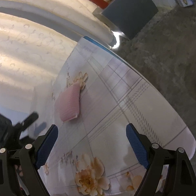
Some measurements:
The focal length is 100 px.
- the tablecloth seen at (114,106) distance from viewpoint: 17.4 centimeters
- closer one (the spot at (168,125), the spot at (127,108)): The spot at (168,125)
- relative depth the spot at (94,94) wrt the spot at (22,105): -80.6 centimeters
